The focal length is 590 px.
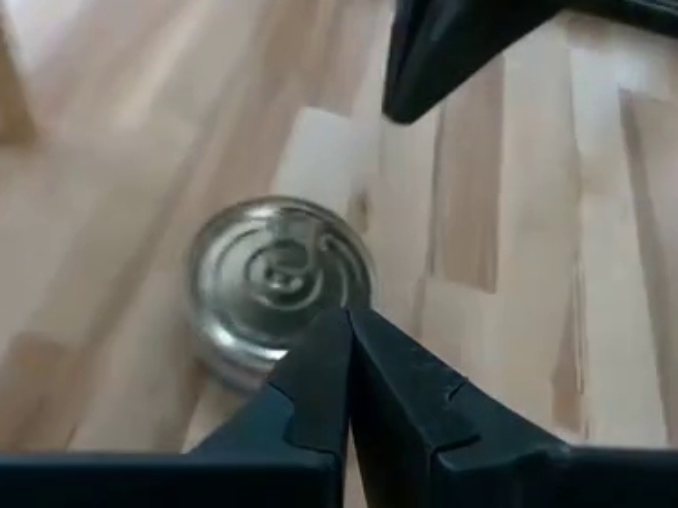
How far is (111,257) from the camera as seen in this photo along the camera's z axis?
0.939 ft

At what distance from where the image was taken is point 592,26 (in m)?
0.496

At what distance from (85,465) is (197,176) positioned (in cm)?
30.3

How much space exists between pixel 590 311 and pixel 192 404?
216 mm

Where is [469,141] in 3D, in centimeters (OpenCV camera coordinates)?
(8.4, -7.3, 38.6)

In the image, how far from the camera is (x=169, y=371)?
261 millimetres

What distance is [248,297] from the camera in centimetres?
25.1

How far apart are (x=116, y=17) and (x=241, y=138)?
0.138m

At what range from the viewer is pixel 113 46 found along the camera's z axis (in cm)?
37.1

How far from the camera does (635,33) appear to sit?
1.648 feet

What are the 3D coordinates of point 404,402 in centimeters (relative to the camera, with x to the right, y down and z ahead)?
(0.8, 1.7, 7.0)

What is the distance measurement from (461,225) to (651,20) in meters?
0.307

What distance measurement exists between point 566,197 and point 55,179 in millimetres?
303

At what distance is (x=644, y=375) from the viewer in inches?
12.33

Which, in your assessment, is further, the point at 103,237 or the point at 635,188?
the point at 635,188

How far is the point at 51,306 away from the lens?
26.5 cm

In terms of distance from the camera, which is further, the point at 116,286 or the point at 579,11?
the point at 579,11

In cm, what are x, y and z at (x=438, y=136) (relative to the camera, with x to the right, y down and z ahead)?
(6.4, -7.6, 38.3)

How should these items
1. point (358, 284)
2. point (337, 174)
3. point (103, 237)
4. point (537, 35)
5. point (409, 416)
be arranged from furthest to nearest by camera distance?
point (537, 35)
point (337, 174)
point (103, 237)
point (358, 284)
point (409, 416)

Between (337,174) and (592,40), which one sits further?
(592,40)

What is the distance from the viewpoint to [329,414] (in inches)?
2.61

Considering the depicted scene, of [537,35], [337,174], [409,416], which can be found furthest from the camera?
[537,35]

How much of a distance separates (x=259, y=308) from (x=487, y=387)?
0.395ft
